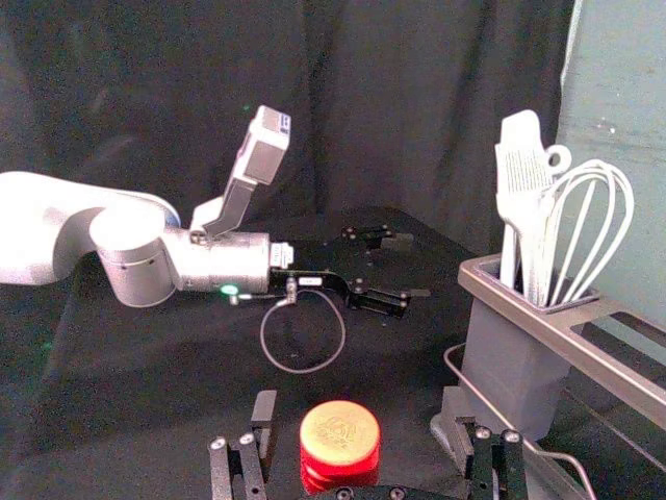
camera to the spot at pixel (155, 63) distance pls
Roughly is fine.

about 637 millimeters

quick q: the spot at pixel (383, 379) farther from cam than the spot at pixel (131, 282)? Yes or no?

yes

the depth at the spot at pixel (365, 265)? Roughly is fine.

about 389 millimeters

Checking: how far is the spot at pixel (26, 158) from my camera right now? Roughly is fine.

about 656 millimeters

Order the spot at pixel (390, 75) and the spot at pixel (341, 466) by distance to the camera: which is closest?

the spot at pixel (341, 466)

